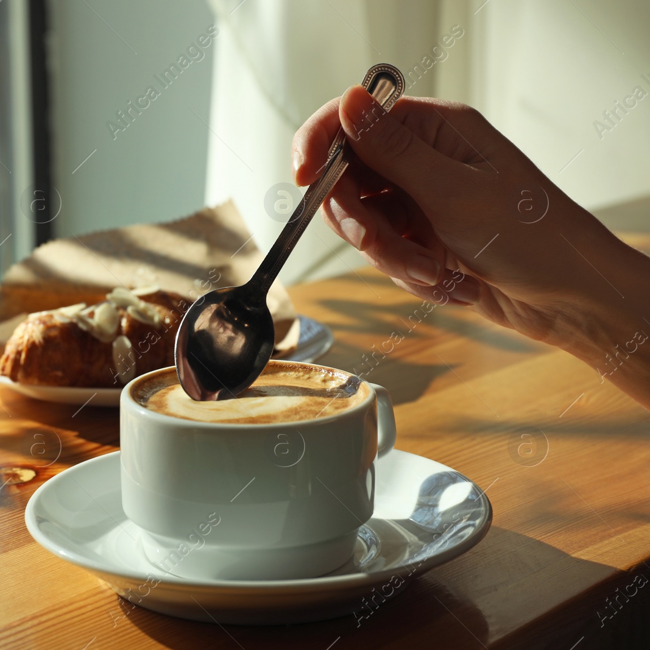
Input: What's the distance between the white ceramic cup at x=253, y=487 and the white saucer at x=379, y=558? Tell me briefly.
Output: Close to 5.2 centimetres.
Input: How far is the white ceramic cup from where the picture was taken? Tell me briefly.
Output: Roughly 38.2 centimetres from the viewpoint.
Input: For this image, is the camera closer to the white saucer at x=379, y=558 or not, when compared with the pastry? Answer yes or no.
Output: Yes.
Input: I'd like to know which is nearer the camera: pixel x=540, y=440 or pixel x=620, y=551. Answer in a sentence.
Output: The nearer one is pixel x=620, y=551.
